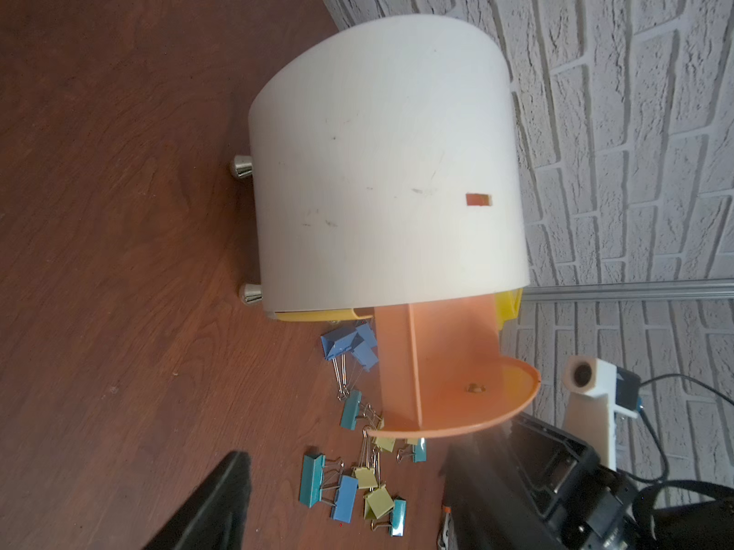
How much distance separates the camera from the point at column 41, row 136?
20.6 centimetres
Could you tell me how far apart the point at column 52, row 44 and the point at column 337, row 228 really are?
24.4 centimetres
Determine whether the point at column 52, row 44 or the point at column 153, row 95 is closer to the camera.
the point at column 52, row 44
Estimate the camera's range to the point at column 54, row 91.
21.3 centimetres
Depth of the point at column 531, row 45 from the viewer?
47.0 centimetres
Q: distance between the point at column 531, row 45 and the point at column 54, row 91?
56.4 centimetres
